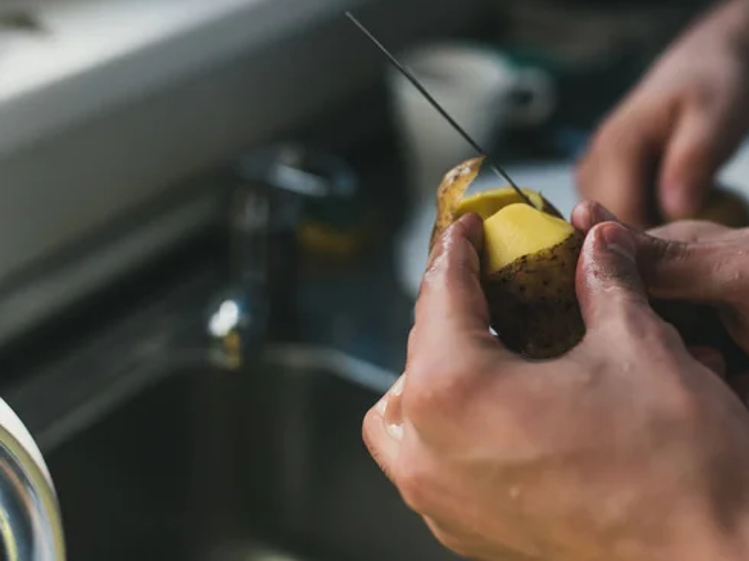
Depth-wise, which is further back, the spot at pixel x=94, y=317 or the knife seen at x=713, y=334?

The spot at pixel x=94, y=317

Could you estimate how far the knife handle seen at x=736, y=364 is from the camera, in cm?

About 62.7 centimeters

The spot at pixel x=473, y=107 and the spot at pixel x=523, y=329: which one is nearer to the camera?

The spot at pixel x=523, y=329

In the actual world, the knife handle seen at x=736, y=364 is how far from the knife seen at x=713, y=334, in cm?

About 1.4 centimeters

I'm trying to figure out how much farther back the spot at pixel x=55, y=194 is than the peeled potato seen at x=520, y=263. Any idea, in cm?

About 23.2 centimeters

